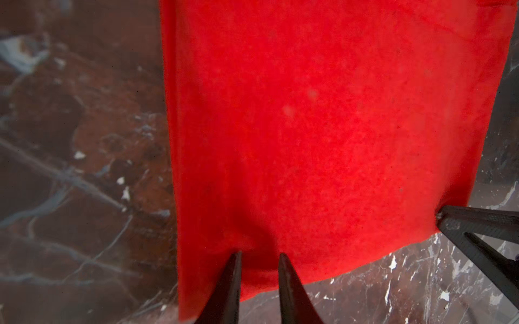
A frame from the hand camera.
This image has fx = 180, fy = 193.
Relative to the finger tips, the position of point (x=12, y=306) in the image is lower.
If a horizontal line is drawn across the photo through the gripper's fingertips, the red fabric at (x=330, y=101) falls above it.
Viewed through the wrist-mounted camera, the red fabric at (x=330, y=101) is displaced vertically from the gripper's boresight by 3 in up.
